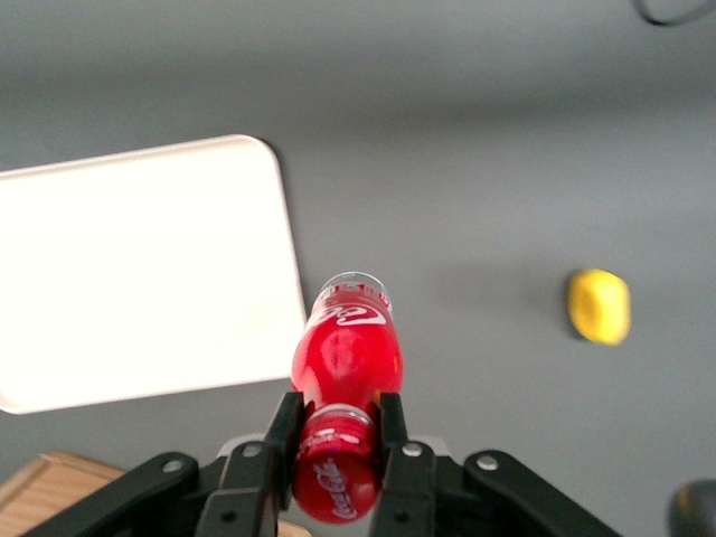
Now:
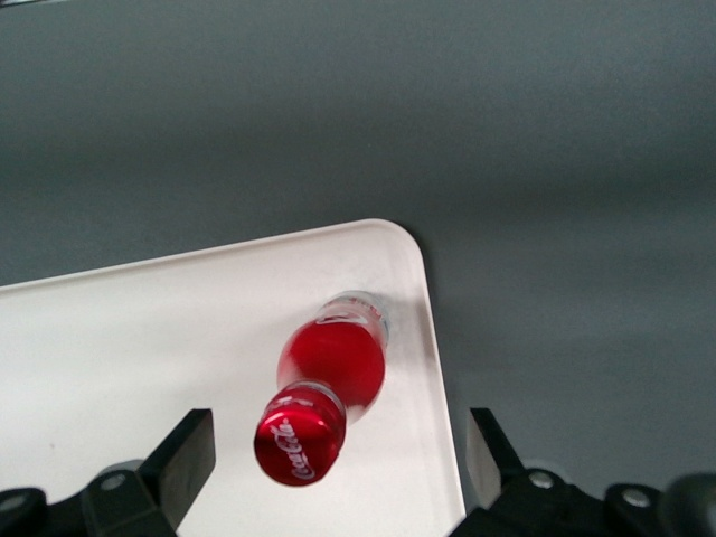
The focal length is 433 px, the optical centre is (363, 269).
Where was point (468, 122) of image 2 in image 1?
[306, 67]
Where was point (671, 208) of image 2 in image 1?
[443, 134]
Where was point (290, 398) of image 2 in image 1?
moved
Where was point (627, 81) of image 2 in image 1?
[415, 42]
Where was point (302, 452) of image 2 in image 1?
moved
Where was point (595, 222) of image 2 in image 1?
[393, 142]
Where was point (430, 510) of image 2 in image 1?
[283, 336]
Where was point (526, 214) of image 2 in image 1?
[346, 135]
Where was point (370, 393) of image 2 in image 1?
moved
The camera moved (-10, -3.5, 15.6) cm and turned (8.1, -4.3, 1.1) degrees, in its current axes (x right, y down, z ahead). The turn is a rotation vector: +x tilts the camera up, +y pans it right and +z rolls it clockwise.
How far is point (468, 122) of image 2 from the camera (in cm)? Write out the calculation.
In image 1: (306, 67)
Lens distortion: small
Without the rotation = (306, 67) rotated by (-8.1, 4.3, -1.1) degrees = (338, 139)
Disparity in x = 338 - 468 = -130 px
Pixels from centre = 338 - 363 = -25 px
Depth = (focal length * move right - pixels from centre * move ahead) / disparity = (433 * (-10) - (-25) * 15.6) / (-130) = (-4330 - (-390)) / (-130) = -3940 / (-130) = 30.3 cm
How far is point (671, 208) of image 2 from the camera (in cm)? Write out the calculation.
In image 1: (443, 134)
Lens distortion: small
Without the rotation = (443, 134) rotated by (-8.1, 4.3, -1.1) degrees = (472, 195)
Disparity in x = 472 - 671 = -199 px
Pixels from centre = 472 - 363 = 109 px
Depth = (focal length * move right - pixels from centre * move ahead) / disparity = (433 * (-10) - 109 * 15.6) / (-199) = (-4330 - 1700.4) / (-199) = -6030.4 / (-199) = 30.3 cm
